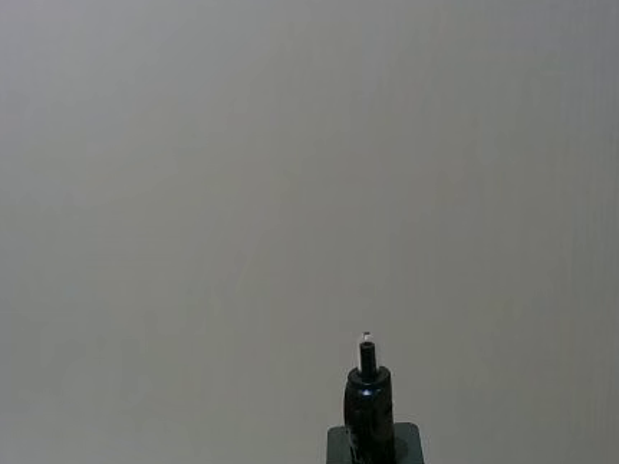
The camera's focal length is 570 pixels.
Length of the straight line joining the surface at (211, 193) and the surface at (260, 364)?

111 mm

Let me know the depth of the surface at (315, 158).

310 mm

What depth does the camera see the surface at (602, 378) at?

237 mm

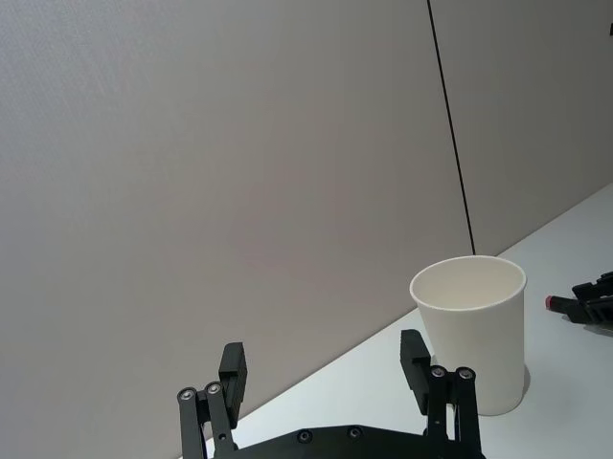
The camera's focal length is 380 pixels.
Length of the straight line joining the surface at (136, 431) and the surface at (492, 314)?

318 mm

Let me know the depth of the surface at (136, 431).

337 mm

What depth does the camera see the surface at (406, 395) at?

348 mm

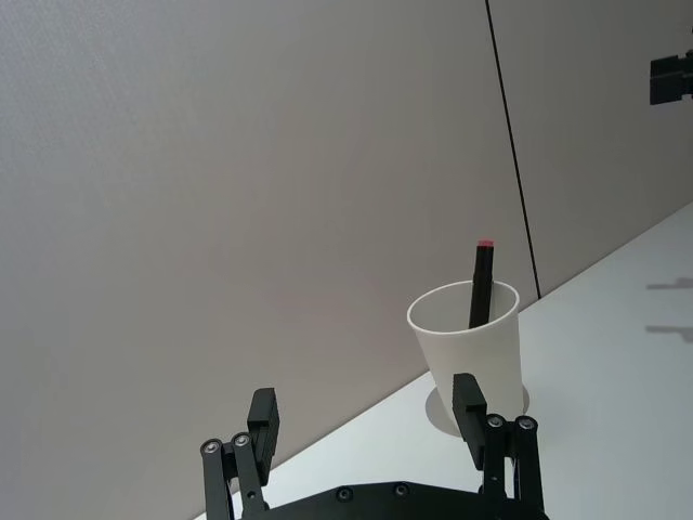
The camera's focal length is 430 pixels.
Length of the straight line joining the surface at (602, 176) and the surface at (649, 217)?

130 mm

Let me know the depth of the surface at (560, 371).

393 mm

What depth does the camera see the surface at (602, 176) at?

555 mm

